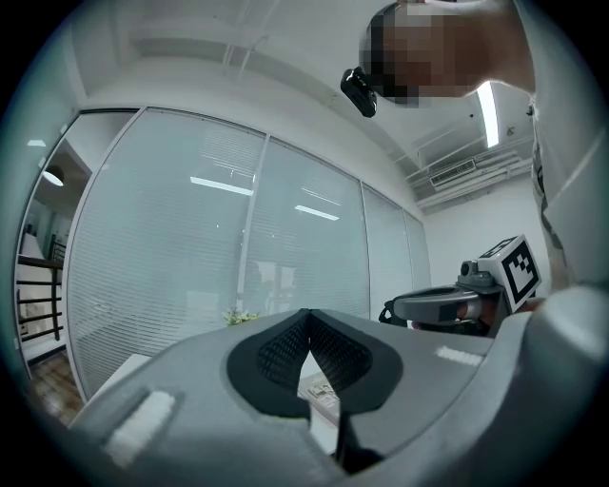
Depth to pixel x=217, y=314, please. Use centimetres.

60.9 centimetres

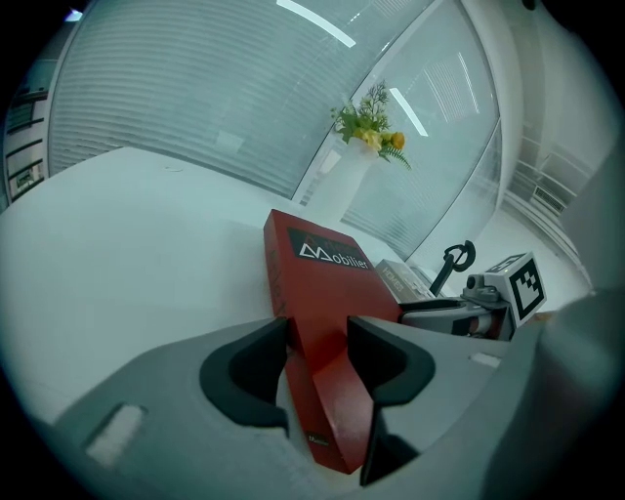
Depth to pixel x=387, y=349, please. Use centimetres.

5.5 centimetres

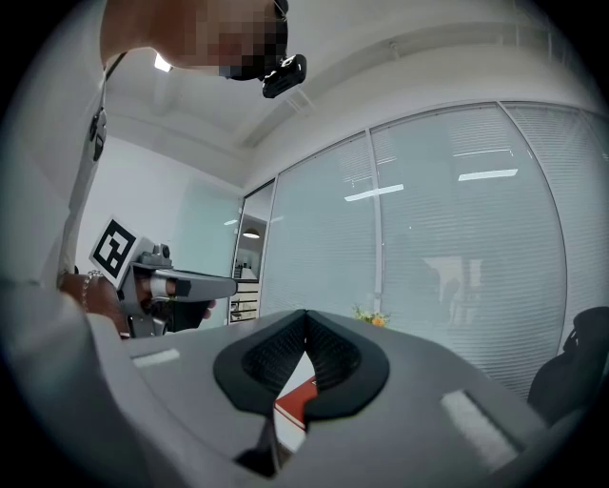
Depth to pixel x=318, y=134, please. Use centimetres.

132.3 centimetres

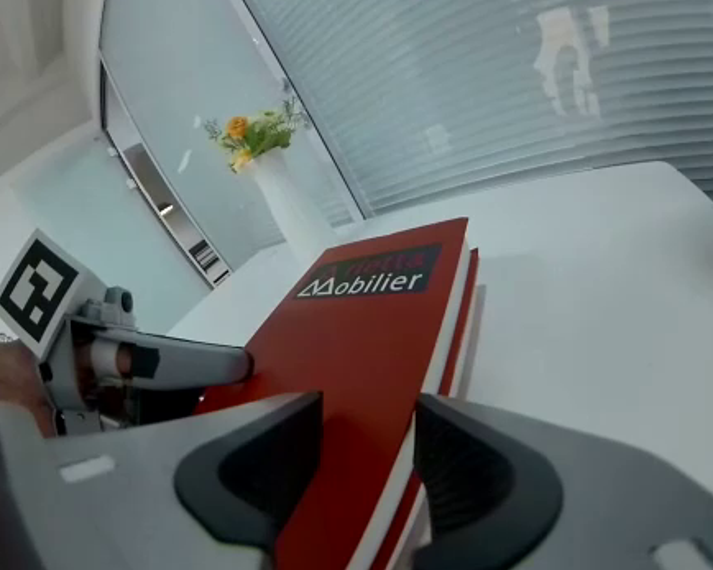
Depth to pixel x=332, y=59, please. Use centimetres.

38.7 centimetres

